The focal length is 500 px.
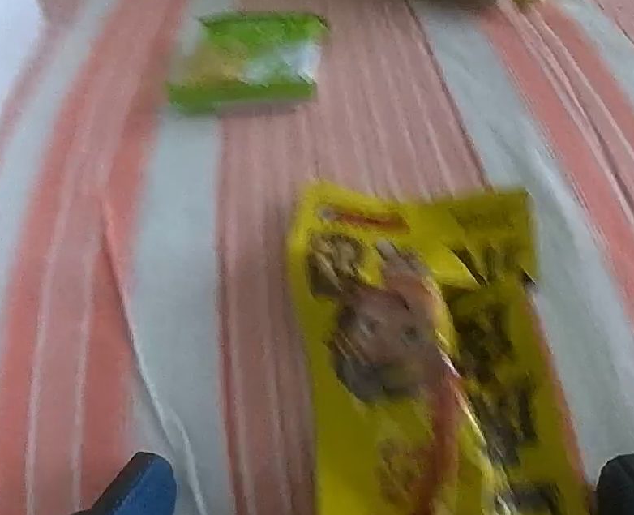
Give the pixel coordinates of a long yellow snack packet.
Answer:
[443, 471]

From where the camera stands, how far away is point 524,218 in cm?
13.2

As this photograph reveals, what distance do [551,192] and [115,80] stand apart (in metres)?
0.188

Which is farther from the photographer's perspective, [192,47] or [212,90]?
[192,47]

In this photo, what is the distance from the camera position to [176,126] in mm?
181

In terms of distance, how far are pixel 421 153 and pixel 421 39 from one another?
0.073 metres

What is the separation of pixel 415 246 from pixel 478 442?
0.055 m

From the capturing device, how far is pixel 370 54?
0.195m

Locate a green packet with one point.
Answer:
(252, 63)

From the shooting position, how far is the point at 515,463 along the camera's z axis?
0.097 metres

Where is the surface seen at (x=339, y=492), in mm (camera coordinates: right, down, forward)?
(4, 50, 99)

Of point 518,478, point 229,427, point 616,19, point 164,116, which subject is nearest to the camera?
point 518,478

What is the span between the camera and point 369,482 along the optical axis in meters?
0.098

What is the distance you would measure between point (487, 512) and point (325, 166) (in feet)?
0.374

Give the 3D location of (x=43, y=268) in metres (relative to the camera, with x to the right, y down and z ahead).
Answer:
(-0.093, 0.001, 0.152)

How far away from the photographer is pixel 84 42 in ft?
0.775

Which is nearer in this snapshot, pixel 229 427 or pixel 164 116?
pixel 229 427

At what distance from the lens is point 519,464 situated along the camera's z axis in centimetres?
9.7

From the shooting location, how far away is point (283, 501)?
0.106 m
